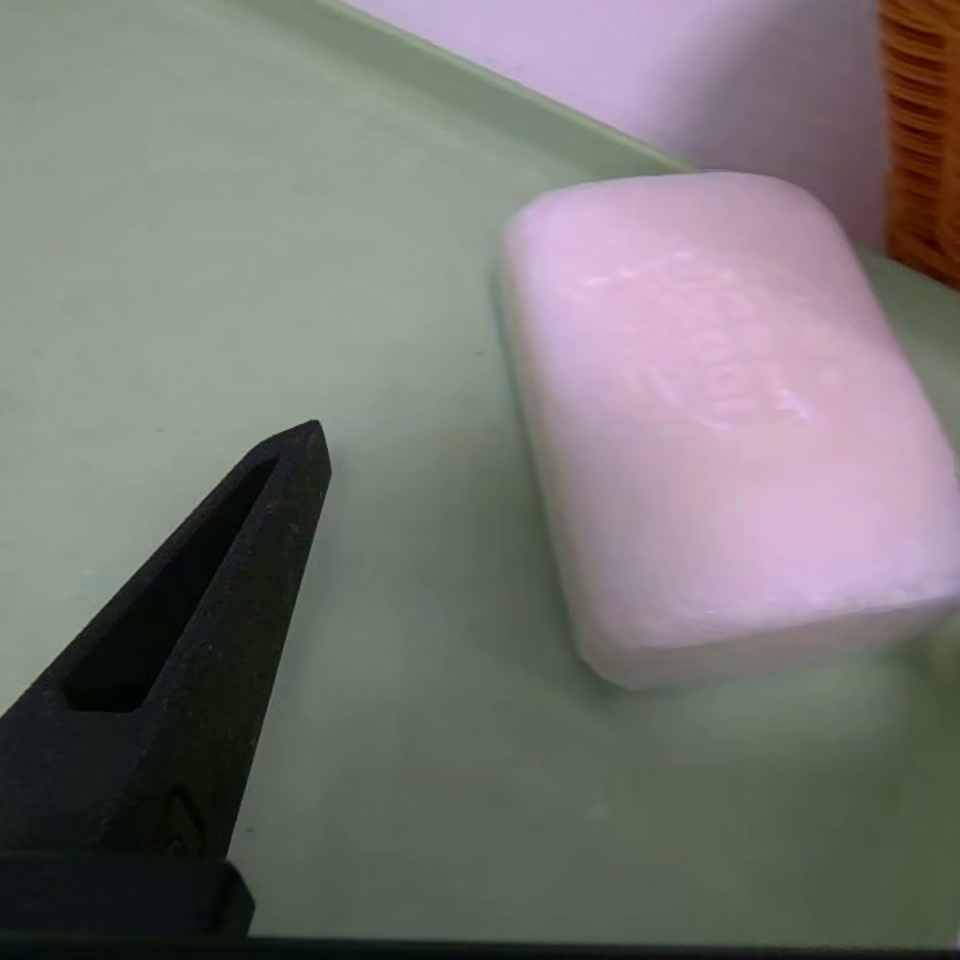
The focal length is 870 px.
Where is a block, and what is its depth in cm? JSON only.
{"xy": [722, 416], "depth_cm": 12.6}
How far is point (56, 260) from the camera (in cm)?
16.4
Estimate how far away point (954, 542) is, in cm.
12.0
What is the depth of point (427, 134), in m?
0.193
